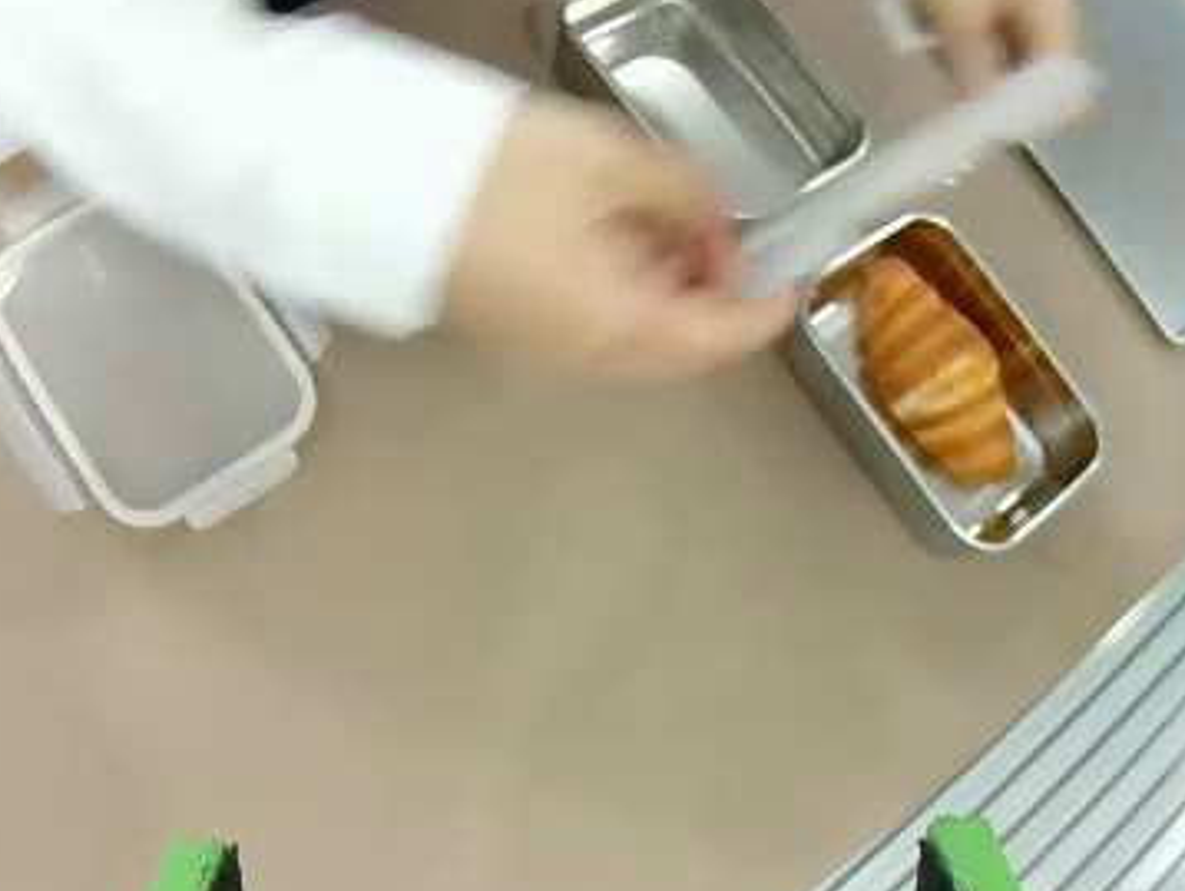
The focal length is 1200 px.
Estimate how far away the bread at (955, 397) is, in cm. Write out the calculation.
Real size ≈ 13.7 cm
Edge pixels: (861, 291), (1014, 465)
Size in the image = sqrt((1014 - 861)^2 + (465 - 291)^2) = 232 px
Distance = focal length * real size / size in the image = 1200 * 13.7 / 232 = 70.9 cm
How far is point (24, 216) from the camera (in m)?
0.609
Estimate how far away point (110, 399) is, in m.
0.601
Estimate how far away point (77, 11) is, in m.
0.356
